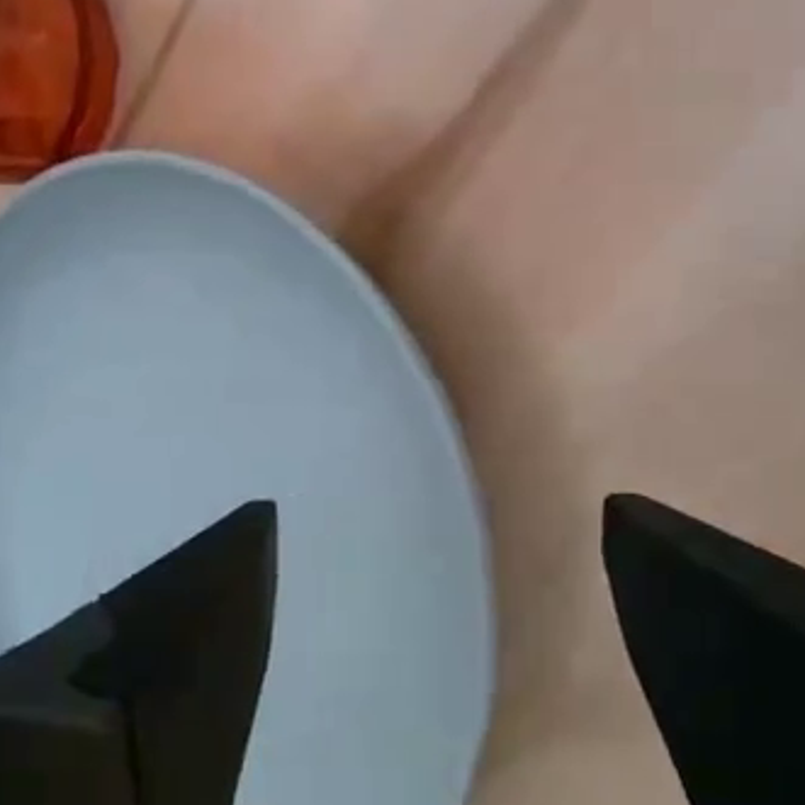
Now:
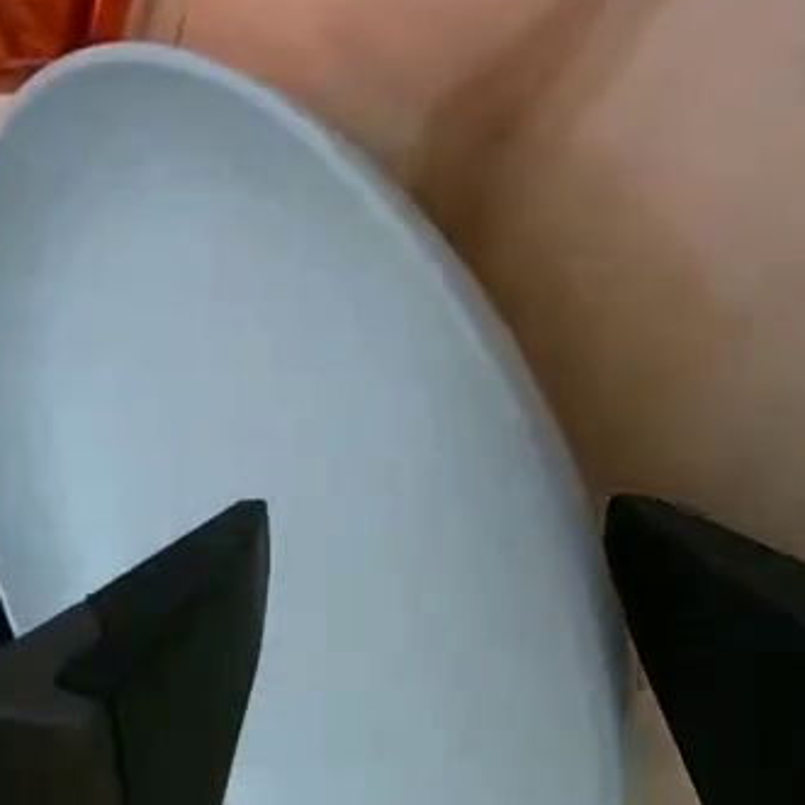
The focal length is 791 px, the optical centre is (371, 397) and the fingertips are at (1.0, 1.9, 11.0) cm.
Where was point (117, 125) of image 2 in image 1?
[107, 214]
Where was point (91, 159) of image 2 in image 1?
[76, 240]
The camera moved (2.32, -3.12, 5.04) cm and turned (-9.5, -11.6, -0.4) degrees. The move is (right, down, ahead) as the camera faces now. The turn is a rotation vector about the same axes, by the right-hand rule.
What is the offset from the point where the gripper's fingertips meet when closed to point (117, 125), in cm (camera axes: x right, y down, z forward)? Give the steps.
In image 1: (107, 214)
Lens distortion: small
With the camera's turn undone = (107, 214) rotated by (9.5, 11.6, 0.4) degrees = (269, 79)
Shift in x = 269 - 117 = 152 px
Pixels from centre = 269 - 371 = -102 px
Depth = (focal length · move right - pixels from centre · move ahead) / shift = (791 · 2.32 - (-102) · 5.04) / 152 = (1835.12 - (-514.08)) / 152 = 2349.2 / 152 = 15.5 cm
Right of the camera = (x - centre x) · depth / focal length = (117 - 371) · 15.5 / 791 = -5.0 cm
Down from the camera = (y - centre y) · depth / focal length = (125 - 397) · 15.5 / 791 = -5.3 cm
From the fingertips = (right, down, depth) - fingertips = (-5.0, -5.3, 15.5) - (1.0, 1.9, 11.0) = (-6.0, -7.2, 4.5) cm
Between the fingers? no
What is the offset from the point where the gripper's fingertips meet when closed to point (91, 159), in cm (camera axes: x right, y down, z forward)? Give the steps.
In image 1: (76, 240)
Lens distortion: small
With the camera's turn undone = (76, 240) rotated by (9.5, 11.6, 0.4) degrees = (240, 108)
Shift in x = 240 - 91 = 149 px
Pixels from centre = 240 - 371 = -131 px
Depth = (focal length · move right - pixels from centre · move ahead) / shift = (791 · 2.32 - (-131) · 5.04) / 149 = (1835.12 - (-660.24)) / 149 = 2495.36 / 149 = 16.7 cm
Right of the camera = (x - centre x) · depth / focal length = (91 - 371) · 16.7 / 791 = -5.9 cm
Down from the camera = (y - centre y) · depth / focal length = (159 - 397) · 16.7 / 791 = -5.0 cm
From the fingertips = (right, down, depth) - fingertips = (-5.9, -5.0, 16.7) - (1.0, 1.9, 11.0) = (-6.9, -6.9, 5.7) cm
Between the fingers? no
